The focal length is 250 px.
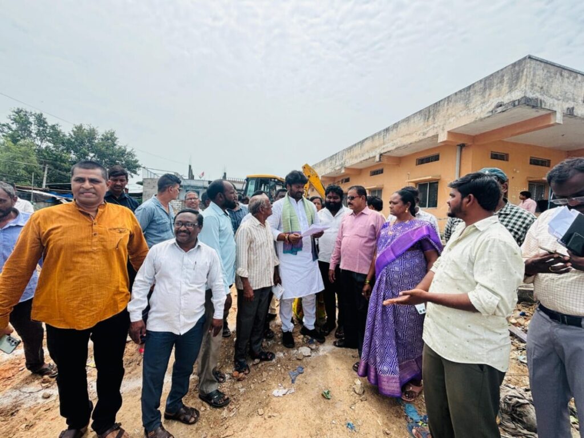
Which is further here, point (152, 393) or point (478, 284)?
point (152, 393)

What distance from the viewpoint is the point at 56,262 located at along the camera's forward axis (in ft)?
5.31

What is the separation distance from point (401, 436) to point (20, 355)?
4265 millimetres

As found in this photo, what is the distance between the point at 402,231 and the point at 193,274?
1.89 m

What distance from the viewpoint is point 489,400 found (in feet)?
4.40

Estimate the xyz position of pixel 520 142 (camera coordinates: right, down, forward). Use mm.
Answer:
(7866, -2622, 8562)

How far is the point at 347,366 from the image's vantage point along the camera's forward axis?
2777 millimetres

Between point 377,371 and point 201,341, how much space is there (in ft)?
5.38

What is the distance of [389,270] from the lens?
236 centimetres

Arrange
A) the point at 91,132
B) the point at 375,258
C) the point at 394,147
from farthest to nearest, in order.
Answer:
the point at 91,132 → the point at 394,147 → the point at 375,258

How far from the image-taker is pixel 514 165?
28.0 ft

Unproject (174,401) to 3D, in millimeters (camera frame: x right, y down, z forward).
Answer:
(-972, 1516, 2062)

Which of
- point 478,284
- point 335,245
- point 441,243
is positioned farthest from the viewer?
point 335,245

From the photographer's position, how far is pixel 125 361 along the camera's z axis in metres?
2.91

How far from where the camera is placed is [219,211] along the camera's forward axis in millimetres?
2592

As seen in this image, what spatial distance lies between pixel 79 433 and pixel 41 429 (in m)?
0.45

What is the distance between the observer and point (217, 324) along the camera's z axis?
6.97 ft

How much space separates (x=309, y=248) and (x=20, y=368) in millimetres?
3521

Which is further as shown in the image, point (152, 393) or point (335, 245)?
point (335, 245)

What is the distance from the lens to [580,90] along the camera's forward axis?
641 centimetres

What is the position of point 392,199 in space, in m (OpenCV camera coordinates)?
(1.00, -0.19, 2.47)

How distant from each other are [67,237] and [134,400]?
5.68 feet

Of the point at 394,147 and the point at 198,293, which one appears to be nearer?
the point at 198,293
